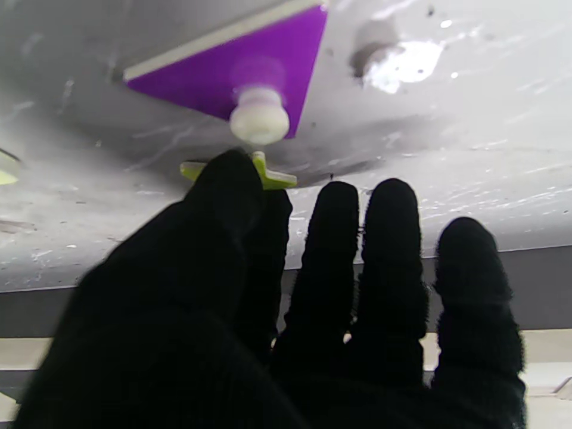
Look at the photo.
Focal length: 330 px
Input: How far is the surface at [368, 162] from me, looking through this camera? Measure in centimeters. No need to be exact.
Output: Roughly 13 centimeters from the viewpoint.
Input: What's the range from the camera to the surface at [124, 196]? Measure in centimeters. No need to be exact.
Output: The camera is 14 centimeters from the surface at [124, 196].
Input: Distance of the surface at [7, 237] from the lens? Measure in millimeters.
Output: Close to 188 millimeters.
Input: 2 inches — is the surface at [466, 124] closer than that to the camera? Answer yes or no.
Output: No.
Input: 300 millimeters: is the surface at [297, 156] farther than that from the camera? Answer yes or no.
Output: No.
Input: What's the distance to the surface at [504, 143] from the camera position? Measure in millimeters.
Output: 117 millimeters.
